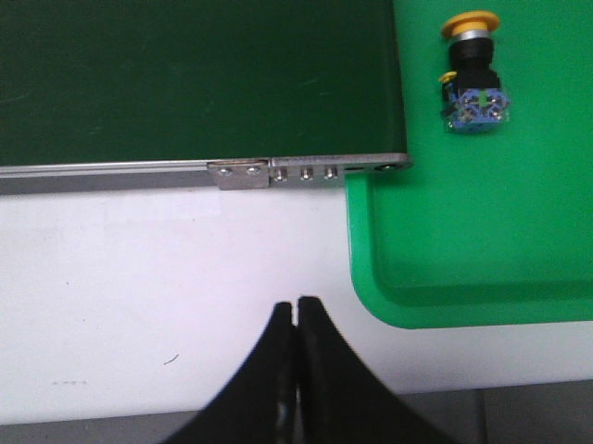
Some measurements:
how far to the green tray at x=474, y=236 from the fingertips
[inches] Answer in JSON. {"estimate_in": 8.9}
